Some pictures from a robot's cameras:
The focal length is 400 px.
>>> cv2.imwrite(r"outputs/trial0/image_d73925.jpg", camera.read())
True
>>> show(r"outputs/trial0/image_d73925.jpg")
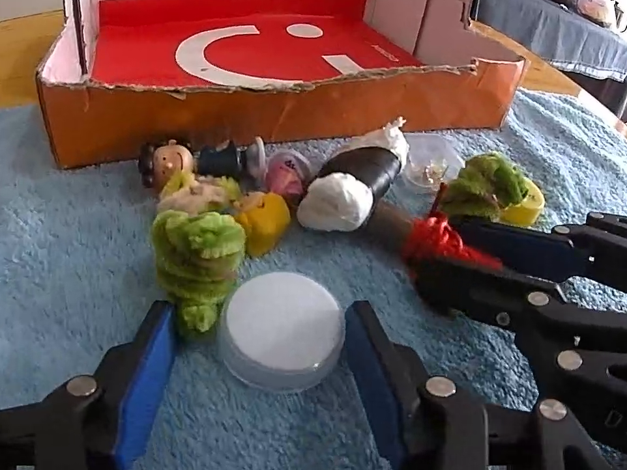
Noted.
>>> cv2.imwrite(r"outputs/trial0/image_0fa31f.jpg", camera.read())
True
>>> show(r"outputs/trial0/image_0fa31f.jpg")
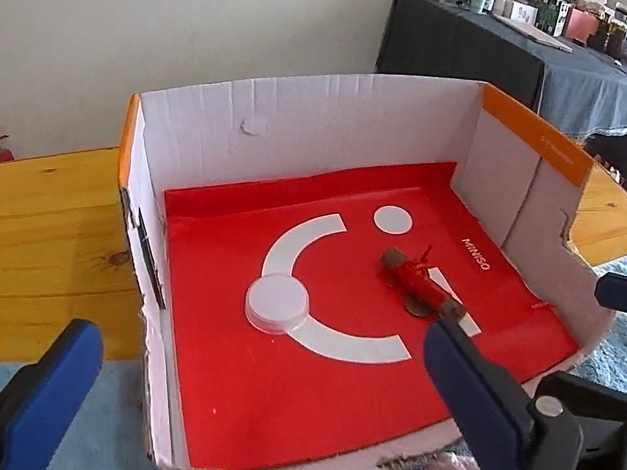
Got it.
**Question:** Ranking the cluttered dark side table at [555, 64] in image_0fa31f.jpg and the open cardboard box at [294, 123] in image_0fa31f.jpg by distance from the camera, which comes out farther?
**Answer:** The cluttered dark side table

